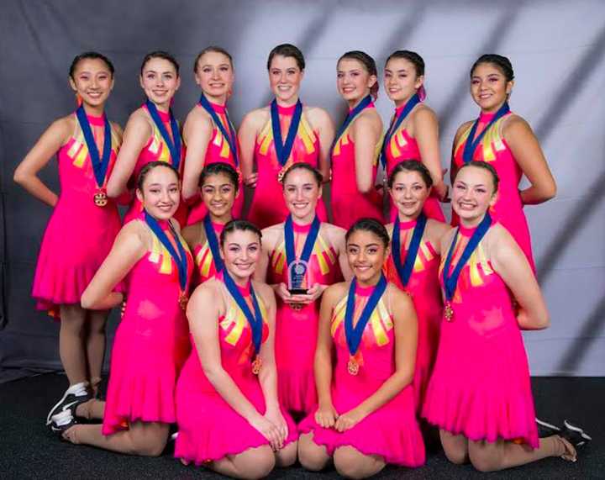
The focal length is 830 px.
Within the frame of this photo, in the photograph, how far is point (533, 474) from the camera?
3451 mm

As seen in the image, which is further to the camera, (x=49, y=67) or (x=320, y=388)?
(x=49, y=67)

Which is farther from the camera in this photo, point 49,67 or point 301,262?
point 49,67

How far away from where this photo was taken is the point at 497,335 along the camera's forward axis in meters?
3.41

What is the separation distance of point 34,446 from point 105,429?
44 cm

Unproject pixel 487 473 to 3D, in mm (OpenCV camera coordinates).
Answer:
(777, 979, 3473)

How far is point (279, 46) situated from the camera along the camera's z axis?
4090 mm

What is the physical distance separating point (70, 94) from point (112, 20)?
0.53 meters

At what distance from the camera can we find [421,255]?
3.70m

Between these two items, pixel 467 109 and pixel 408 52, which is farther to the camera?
pixel 467 109

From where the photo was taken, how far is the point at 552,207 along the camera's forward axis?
16.7 feet

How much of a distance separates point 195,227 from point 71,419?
3.48 feet

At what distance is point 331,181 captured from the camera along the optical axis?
434 centimetres

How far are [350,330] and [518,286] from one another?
72 centimetres

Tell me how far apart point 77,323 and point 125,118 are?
1553 millimetres

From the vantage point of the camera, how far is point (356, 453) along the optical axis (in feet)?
11.0

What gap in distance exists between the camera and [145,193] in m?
3.61

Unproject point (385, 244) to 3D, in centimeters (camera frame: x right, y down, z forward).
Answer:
(35, 2, 349)

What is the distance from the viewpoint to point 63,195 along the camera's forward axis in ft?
13.4

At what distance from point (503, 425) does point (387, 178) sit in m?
1.24

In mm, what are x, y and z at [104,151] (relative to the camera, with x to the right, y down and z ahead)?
(-975, -435, 4082)
